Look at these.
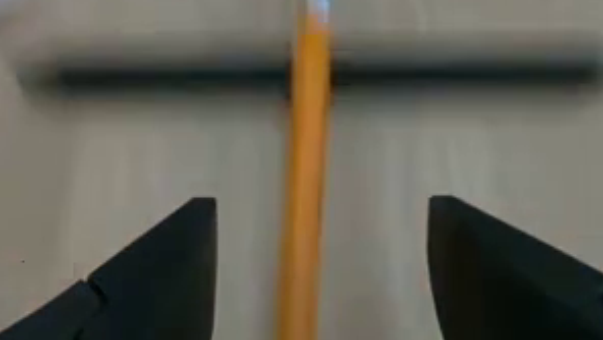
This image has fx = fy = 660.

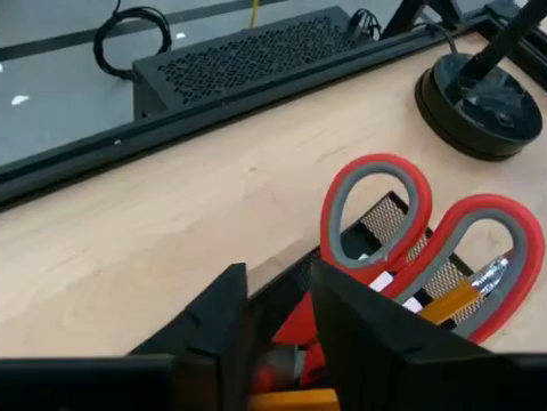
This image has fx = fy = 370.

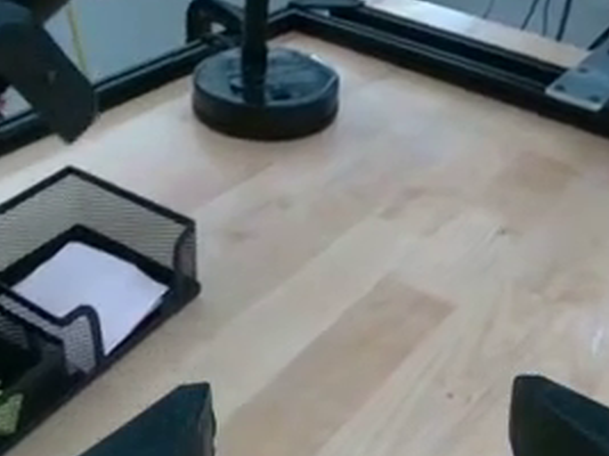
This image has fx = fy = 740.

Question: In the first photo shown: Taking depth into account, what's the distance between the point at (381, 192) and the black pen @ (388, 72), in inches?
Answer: Between the point at (381, 192) and the black pen @ (388, 72), the distance is 1.2 inches.

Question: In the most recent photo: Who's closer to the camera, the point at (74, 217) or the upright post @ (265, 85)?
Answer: Of the point at (74, 217) and the upright post @ (265, 85), the lower depth value goes to the point at (74, 217).

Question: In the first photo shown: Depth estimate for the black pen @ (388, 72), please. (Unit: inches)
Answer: The camera sees the black pen @ (388, 72) at a depth of 6.1 inches.

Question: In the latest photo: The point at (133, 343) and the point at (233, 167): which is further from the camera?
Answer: As for the point at (133, 343) and the point at (233, 167), the farther away is the point at (233, 167).

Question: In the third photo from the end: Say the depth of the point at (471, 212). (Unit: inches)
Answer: The point at (471, 212) has a depth from the camera of 3.9 inches.

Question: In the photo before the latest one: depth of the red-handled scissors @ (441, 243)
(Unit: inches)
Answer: The red-handled scissors @ (441, 243) lies at roughly 5.2 inches from the camera.

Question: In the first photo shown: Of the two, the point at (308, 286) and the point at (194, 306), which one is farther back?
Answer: Comparing how far the point at (308, 286) and the point at (194, 306) are from the camera, the farther is the point at (308, 286).

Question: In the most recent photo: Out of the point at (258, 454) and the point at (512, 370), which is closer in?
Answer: Comparing the point at (258, 454) with the point at (512, 370), the nearer to the camera is the point at (258, 454).

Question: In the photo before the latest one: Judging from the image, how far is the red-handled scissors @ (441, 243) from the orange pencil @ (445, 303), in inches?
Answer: Between the red-handled scissors @ (441, 243) and the orange pencil @ (445, 303), the distance is 0.9 inches.

